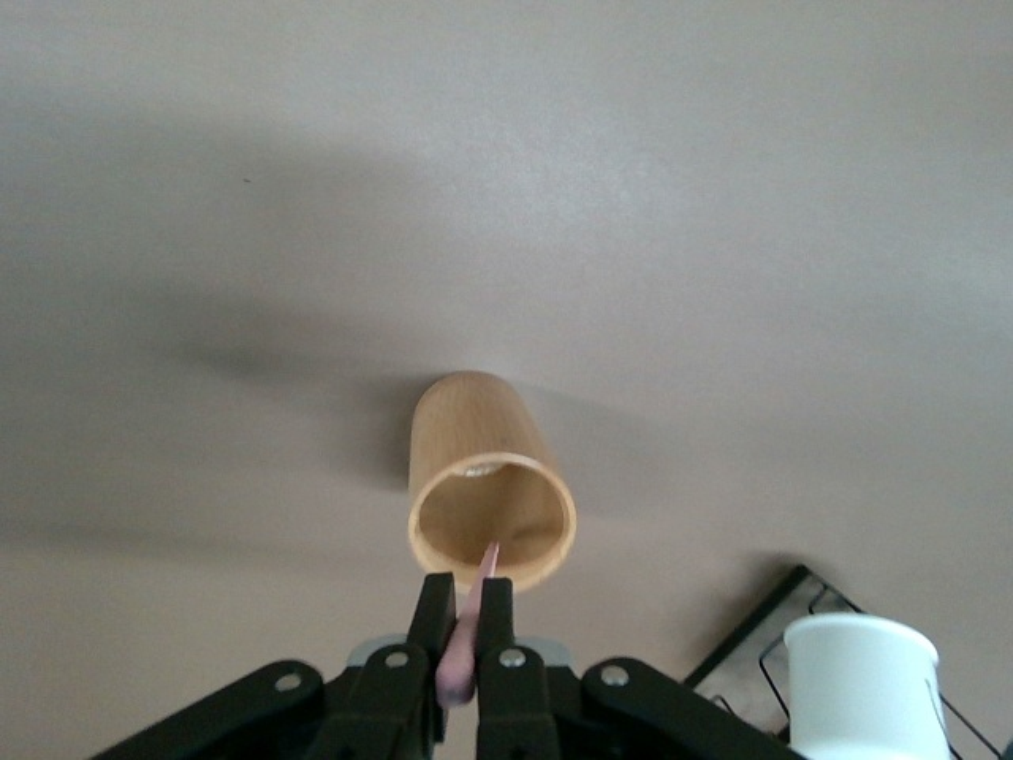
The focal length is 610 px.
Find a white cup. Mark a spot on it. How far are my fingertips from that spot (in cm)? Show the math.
Where the fingertips would meet: pixel (470, 605), depth ≈ 16.4 cm
White cup: pixel (863, 684), depth ≈ 36.7 cm
Forward = object depth - fingertip depth = 36.7 - 16.4 = 20.3 cm
Right of the fingertips ≈ 22.5 cm
Down from the fingertips ≈ 12.3 cm
Straight-line distance = sqrt(forward^2 + right^2 + down^2) = sqrt(20.3^2 + 22.5^2 + 12.3^2) = 32.7 cm
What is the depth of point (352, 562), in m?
0.43
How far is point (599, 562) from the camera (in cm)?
45.8
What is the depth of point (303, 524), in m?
0.41
